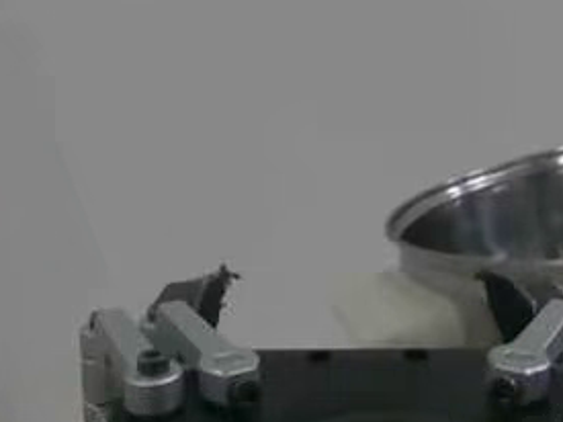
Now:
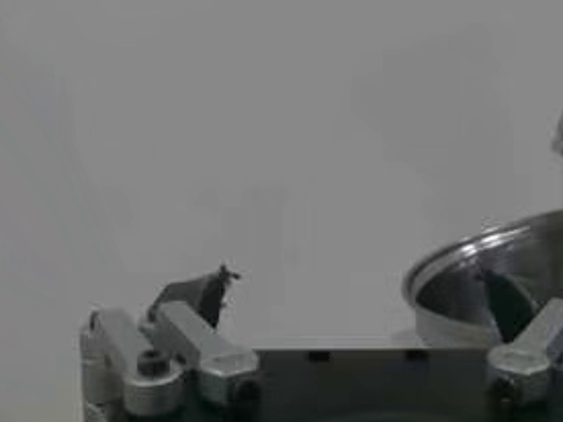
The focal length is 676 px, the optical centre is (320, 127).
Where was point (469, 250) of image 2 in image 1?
[454, 193]
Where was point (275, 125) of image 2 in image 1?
[256, 76]
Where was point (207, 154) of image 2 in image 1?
[188, 106]
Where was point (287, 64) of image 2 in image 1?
[267, 13]
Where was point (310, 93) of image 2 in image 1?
[291, 42]
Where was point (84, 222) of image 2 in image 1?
[65, 177]
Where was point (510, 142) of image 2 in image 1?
[495, 89]
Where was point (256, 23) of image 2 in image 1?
out of view
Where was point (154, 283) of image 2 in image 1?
[138, 237]
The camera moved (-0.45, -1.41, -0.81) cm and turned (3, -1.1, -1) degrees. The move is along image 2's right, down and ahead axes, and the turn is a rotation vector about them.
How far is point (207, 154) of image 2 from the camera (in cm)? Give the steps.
In image 1: (188, 106)
Lens distortion: small
Corrected for the turn = (188, 106) rotated by (-3, 1.1, 1) degrees = (202, 139)
Disparity in y = 139 - 154 = -15 px
Pixels from centre = 139 - 127 = 12 px
Depth = (focal length × move down - pixels from centre × move ahead) / disparity = (676 × (-1.41) - 12 × (-0.81)) / (-15) = (-953.16 - (-9.72)) / (-15) = -943.44 / (-15) = 62.9 cm
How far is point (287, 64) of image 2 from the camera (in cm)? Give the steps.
In image 1: (267, 13)
Lens distortion: small
Corrected for the turn = (267, 13) rotated by (-3, 1.1, 1) degrees = (282, 48)
Disparity in y = 48 - 64 = -16 px
Pixels from centre = 48 - 127 = -79 px
Depth = (focal length × move down - pixels from centre × move ahead) / disparity = (676 × (-1.41) - (-79) × (-0.81)) / (-16) = (-953.16 - 63.99) / (-16) = -1017.15 / (-16) = 63.6 cm
